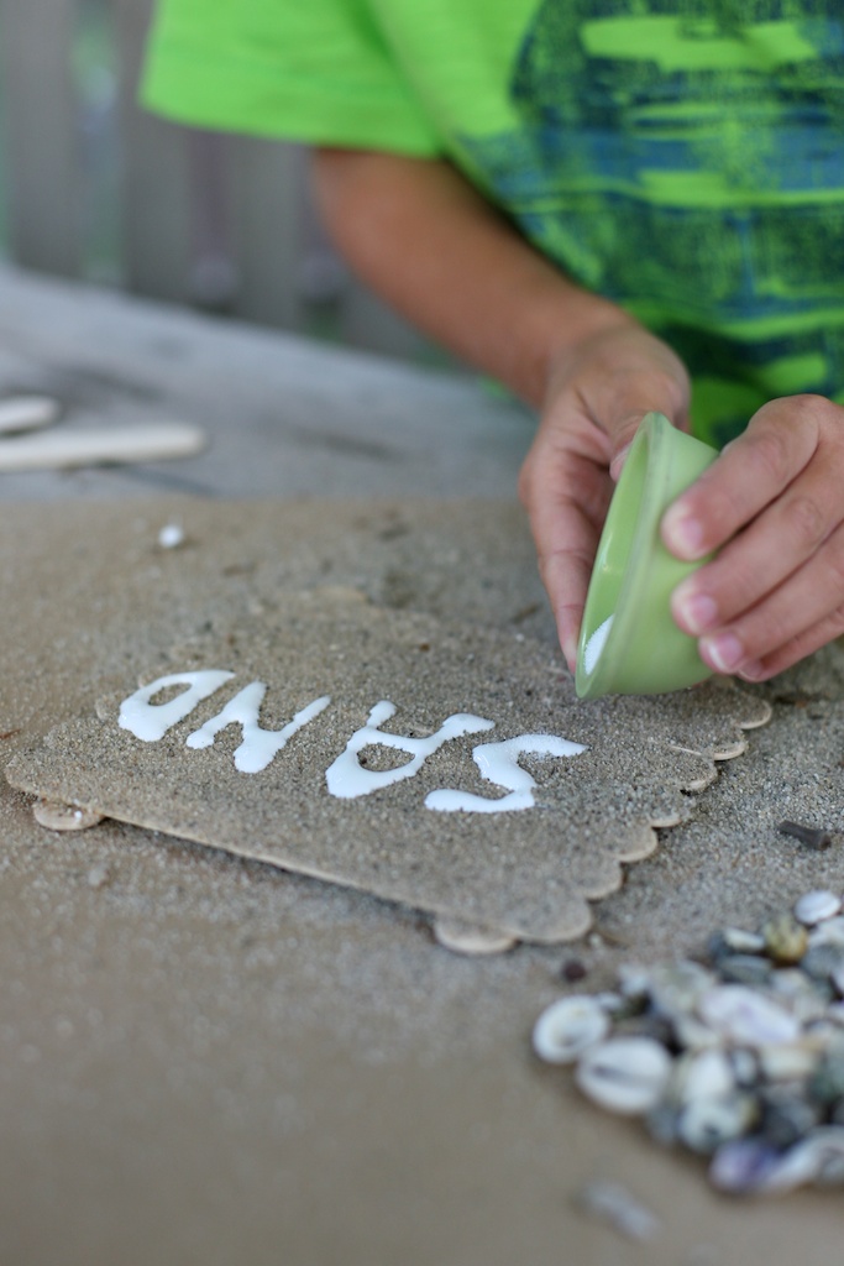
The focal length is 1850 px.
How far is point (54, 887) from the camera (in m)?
0.376
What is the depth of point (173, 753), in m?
0.411
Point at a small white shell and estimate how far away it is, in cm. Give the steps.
Location: (746, 1016)
Endpoints: (700, 1000), (798, 1035)
Size in the image = √((798 - 700)² + (1035 - 1000)²) = 104 px
Physical size ≈ 1.9 cm
Depth = focal length × physical size / size in the image = 1850 × 1.9 / 104 = 33.8 cm
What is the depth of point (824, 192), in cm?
50.2
